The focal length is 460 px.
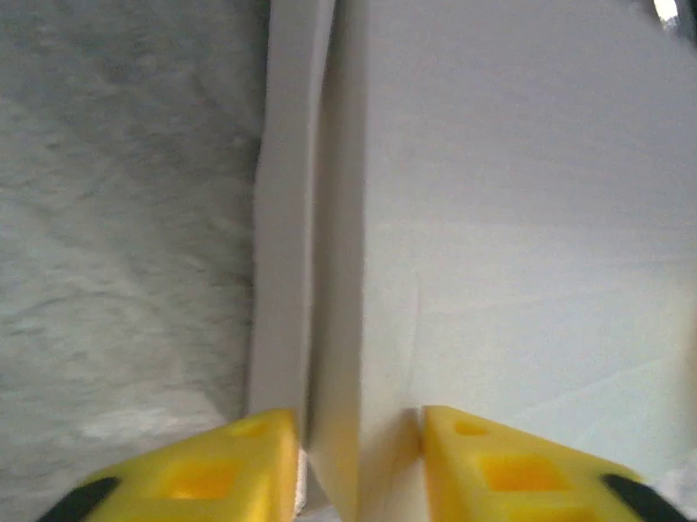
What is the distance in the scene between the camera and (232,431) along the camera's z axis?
0.258 ft

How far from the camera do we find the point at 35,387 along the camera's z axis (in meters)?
0.092

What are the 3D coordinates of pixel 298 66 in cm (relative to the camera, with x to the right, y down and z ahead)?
(-1.2, -4.5, 10.5)

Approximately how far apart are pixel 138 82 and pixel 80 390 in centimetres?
6.7

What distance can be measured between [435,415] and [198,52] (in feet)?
0.294

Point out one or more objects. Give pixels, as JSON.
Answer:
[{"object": "box", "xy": [495, 215]}]

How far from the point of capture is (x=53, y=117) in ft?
0.279

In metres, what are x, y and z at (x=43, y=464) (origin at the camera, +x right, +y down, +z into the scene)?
(-0.065, 0.043, 0.095)

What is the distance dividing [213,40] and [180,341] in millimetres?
69

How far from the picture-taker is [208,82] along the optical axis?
10.1 cm

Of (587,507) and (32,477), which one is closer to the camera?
(587,507)

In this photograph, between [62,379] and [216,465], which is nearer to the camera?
[216,465]

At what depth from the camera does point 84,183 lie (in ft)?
0.296

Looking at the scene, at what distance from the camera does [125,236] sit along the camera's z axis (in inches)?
3.81

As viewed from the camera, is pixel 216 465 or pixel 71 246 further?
pixel 71 246

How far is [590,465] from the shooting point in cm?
6.5

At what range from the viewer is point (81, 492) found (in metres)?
0.061

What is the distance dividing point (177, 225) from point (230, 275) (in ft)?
0.059
